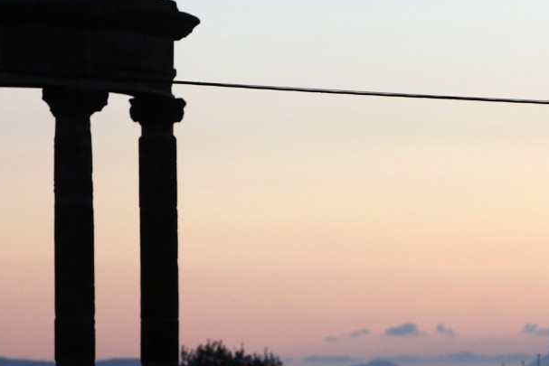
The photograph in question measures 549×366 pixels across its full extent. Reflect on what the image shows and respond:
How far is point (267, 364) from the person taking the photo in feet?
163

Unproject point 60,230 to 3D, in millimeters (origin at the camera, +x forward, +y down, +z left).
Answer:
(38914, 1083, 4839)

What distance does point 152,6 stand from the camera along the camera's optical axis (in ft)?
129

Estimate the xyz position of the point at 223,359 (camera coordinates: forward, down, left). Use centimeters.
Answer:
(4953, 508, 146)

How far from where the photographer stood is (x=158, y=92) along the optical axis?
4007 centimetres

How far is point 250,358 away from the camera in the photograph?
49647 mm

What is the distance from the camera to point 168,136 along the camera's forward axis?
40.6 m

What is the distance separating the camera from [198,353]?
49572 millimetres

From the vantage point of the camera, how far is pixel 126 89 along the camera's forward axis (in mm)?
39482

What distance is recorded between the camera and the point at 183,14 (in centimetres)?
4005

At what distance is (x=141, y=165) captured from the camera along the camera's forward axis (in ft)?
133
